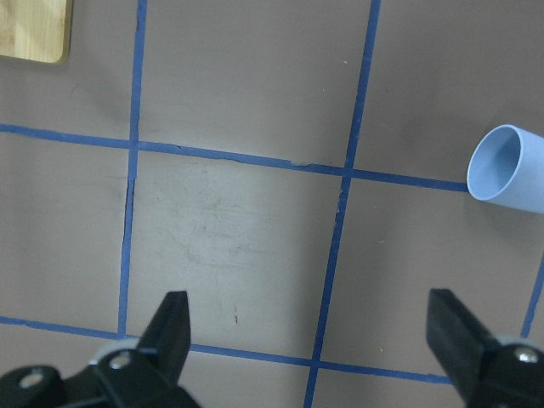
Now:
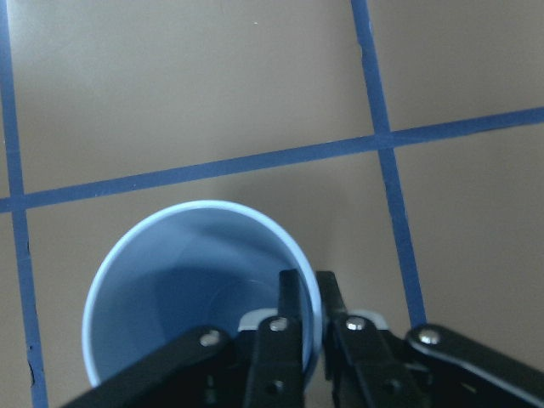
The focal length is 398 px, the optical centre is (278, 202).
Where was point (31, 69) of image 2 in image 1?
out of view
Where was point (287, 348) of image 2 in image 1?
on the gripper
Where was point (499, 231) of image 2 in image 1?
[430, 14]
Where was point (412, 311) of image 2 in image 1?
[366, 46]
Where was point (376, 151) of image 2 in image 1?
out of view
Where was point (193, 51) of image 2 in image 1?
out of view
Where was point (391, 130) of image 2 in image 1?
out of view
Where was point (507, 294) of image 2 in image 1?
[420, 52]
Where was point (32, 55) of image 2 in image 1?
out of view
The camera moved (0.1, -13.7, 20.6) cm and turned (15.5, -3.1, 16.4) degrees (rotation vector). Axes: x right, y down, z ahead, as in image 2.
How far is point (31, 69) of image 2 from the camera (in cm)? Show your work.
Same point in image 1: out of view, so can't triangulate
Estimated depth ≈ 26.7 cm
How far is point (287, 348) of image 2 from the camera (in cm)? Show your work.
Same point in image 1: it moves with the camera, so can't triangulate
Estimated depth ≈ 10.3 cm
